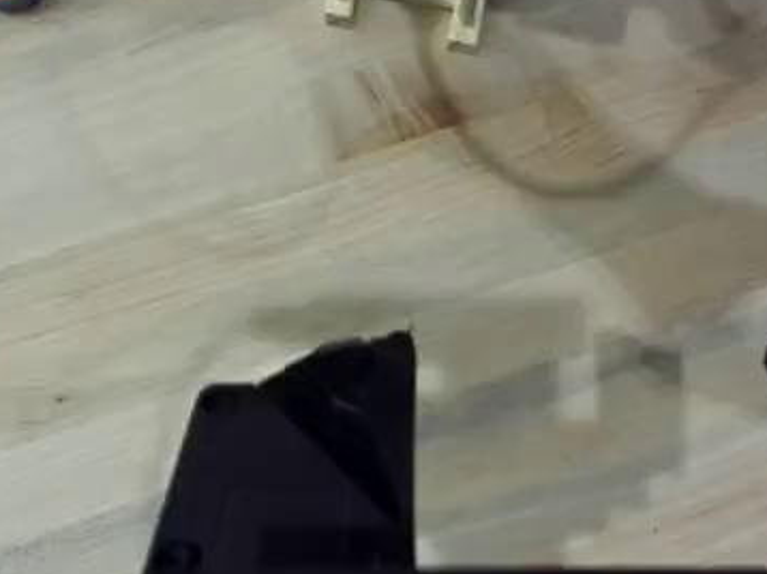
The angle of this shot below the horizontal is 86°.
